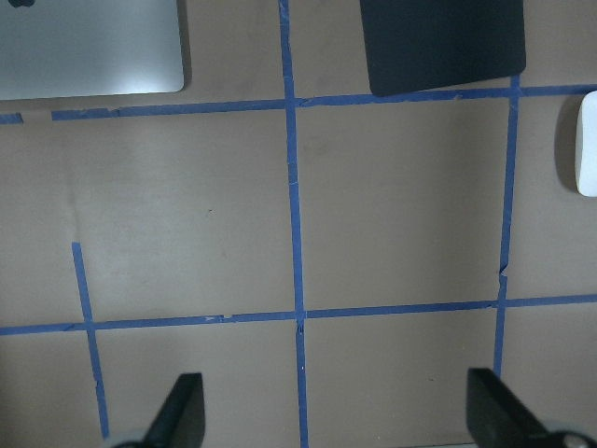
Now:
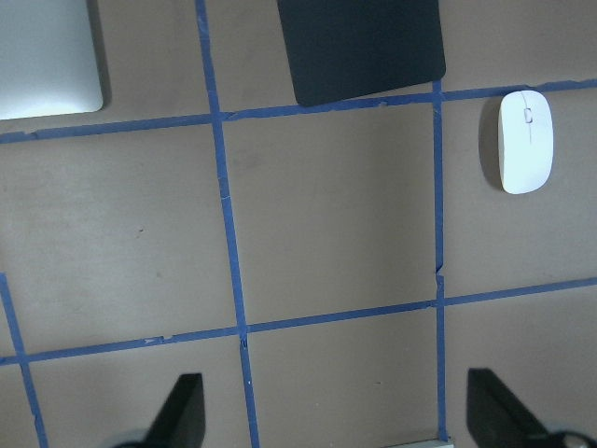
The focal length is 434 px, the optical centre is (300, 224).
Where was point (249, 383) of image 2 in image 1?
[302, 368]
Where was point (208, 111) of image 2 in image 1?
[283, 97]
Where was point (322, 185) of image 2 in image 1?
[389, 176]
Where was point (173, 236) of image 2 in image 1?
[240, 218]
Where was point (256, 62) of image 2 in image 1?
[334, 49]
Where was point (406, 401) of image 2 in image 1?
[457, 401]
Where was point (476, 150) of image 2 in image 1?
[551, 149]
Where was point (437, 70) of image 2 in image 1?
[516, 65]
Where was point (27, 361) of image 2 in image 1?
[94, 329]
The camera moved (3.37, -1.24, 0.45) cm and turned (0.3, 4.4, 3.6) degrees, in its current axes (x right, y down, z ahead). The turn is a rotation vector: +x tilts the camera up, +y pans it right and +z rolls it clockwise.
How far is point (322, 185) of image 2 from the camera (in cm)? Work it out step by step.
In image 1: (389, 176)
Lens distortion: small
Corrected for the turn = (389, 176) rotated by (-0.3, -4.4, -3.6) degrees = (352, 174)
Disparity in x = 352 - 322 = 30 px
Pixels from centre = 352 - 300 = 52 px
Depth = (focal length · move right - pixels from centre · move ahead) / disparity = (434 · 3.37 - 52 · 0.45) / 30 = (1462.58 - 23.4) / 30 = 1439.18 / 30 = 48.0 cm
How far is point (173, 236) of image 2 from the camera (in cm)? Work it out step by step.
In image 1: (240, 218)
Lens distortion: small
Corrected for the turn = (240, 218) rotated by (-0.3, -4.4, -3.6) degrees = (205, 225)
Disparity in x = 205 - 173 = 32 px
Pixels from centre = 205 - 300 = -95 px
Depth = (focal length · move right - pixels from centre · move ahead) / disparity = (434 · 3.37 - (-95) · 0.45) / 32 = (1462.58 - (-42.75)) / 32 = 1505.33 / 32 = 47.0 cm
